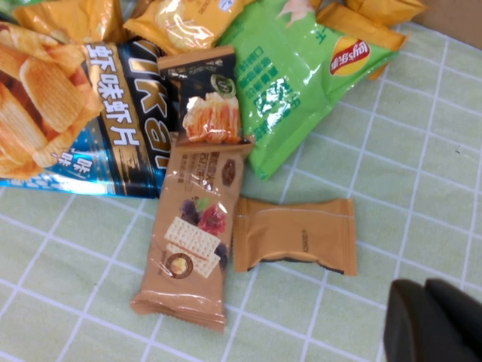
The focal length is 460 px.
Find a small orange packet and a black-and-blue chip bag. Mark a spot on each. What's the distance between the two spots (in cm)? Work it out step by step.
Small orange packet: at (293, 235), depth: about 30.3 cm
Black-and-blue chip bag: at (112, 113), depth: about 31.8 cm
Difference across the image: about 14.9 cm
Depth difference = 31.8 - 30.3 = 1.5 cm
Distance = sqrt(difference across the image^2 + depth difference^2) = sqrt(14.9^2 + 1.5^2) = 15.0 cm
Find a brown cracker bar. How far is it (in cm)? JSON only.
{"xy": [193, 234], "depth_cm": 30.2}
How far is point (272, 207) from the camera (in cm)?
31.5
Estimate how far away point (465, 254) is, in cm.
33.7
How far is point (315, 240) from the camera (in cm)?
30.5
